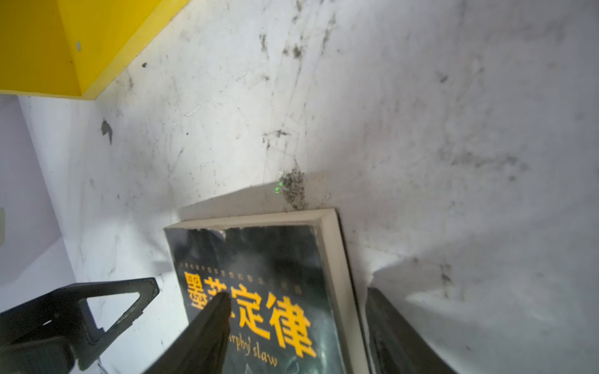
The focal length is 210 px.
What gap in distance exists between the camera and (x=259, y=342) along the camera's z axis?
4.55 inches

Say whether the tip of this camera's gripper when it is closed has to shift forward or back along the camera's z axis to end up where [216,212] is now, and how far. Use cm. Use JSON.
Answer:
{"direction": "forward", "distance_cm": 5.7}

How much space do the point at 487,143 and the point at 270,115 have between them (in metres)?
0.088

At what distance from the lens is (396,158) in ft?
0.265

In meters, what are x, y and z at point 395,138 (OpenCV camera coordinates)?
(0.038, -0.015, 0.080)

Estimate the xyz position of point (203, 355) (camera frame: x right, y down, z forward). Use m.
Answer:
(-0.031, 0.055, 0.070)

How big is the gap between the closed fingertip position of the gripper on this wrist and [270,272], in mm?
16

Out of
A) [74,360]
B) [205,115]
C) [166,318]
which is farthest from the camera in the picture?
[166,318]

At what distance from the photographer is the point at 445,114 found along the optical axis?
71 millimetres

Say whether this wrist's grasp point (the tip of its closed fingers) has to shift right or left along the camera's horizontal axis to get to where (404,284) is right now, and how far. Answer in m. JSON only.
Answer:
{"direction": "right", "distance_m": 0.046}

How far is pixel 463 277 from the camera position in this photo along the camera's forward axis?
76 millimetres

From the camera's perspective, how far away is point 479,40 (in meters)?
0.063

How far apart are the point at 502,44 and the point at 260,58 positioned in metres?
0.093

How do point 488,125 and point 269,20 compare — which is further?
point 269,20

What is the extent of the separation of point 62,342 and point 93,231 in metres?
0.234

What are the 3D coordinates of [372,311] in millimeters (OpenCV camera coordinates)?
(32, 50, 87)

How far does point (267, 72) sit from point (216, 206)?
0.091 meters

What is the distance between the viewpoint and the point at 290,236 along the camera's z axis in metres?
0.089

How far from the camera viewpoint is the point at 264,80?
108 millimetres

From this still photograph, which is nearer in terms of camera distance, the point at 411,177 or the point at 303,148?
the point at 411,177

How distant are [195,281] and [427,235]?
0.145 meters

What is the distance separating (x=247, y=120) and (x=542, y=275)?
13.1 centimetres

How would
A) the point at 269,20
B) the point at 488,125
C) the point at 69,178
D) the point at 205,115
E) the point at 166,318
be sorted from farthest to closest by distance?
the point at 69,178 > the point at 166,318 > the point at 205,115 > the point at 269,20 > the point at 488,125

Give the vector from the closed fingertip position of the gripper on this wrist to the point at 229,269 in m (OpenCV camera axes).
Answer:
(-0.037, -0.003, 0.025)

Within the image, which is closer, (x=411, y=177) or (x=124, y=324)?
(x=411, y=177)

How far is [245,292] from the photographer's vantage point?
114 millimetres

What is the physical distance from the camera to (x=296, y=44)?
0.312 ft
